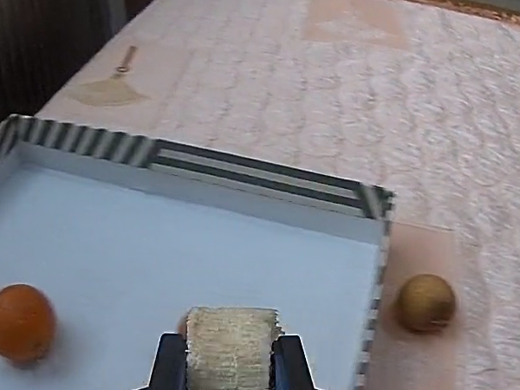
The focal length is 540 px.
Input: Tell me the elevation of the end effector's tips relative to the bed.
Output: roughly 8.0cm
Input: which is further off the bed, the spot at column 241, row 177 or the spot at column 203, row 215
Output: the spot at column 241, row 177
